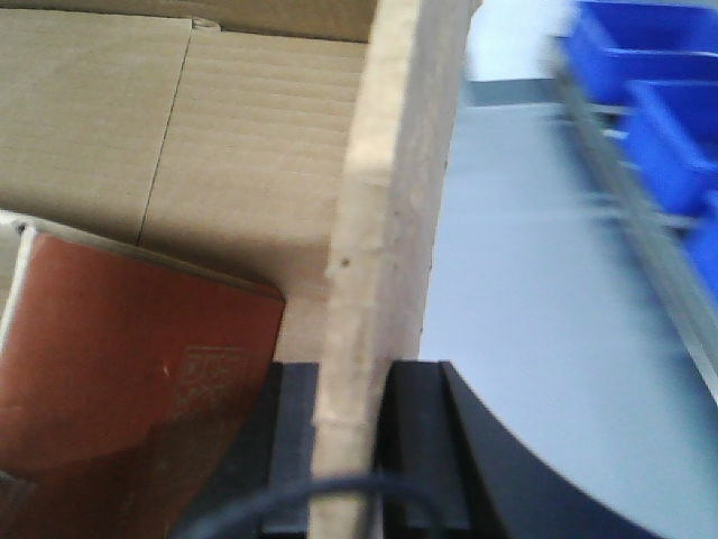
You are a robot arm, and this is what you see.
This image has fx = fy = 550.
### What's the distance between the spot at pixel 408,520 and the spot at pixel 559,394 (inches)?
42.6 in

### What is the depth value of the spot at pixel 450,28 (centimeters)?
13.4 cm

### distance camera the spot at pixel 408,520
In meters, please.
0.072 m

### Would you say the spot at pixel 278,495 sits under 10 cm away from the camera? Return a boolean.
true

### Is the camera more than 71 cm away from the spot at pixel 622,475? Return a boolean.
true

